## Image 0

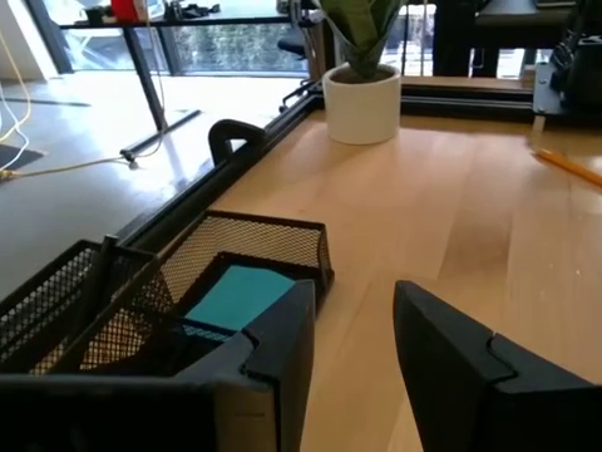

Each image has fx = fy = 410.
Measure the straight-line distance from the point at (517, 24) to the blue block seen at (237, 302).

roughly 73.2 cm

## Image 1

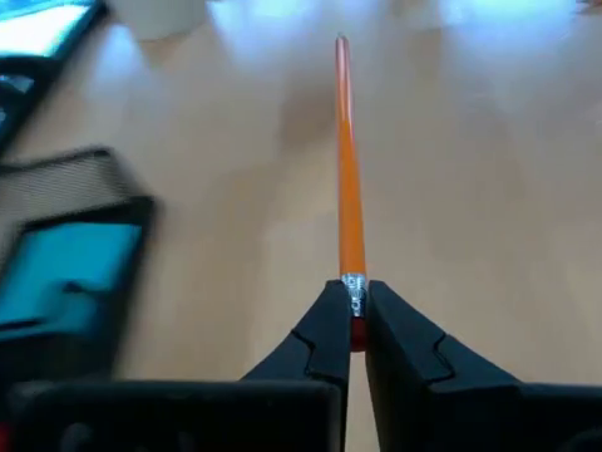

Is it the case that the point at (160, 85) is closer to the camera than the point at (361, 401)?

no

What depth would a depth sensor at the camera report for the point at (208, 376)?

Close to 18.7 cm.

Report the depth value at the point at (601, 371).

About 14.6 cm from the camera.

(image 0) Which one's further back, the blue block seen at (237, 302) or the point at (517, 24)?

I think the point at (517, 24).

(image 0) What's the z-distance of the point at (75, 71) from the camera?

Somewhere near 425.7 cm.

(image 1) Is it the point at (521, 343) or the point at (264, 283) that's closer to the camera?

the point at (521, 343)

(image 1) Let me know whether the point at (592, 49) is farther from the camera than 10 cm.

yes

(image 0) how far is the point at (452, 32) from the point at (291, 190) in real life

The distance is about 55.7 cm.

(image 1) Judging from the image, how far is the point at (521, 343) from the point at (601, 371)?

Somewhere around 2.8 cm.

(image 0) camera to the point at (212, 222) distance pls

I'd say 33.2 cm.

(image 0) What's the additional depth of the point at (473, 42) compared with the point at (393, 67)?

26.6 cm, approximately.

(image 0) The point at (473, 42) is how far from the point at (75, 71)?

Roughly 455.3 cm in a straight line.

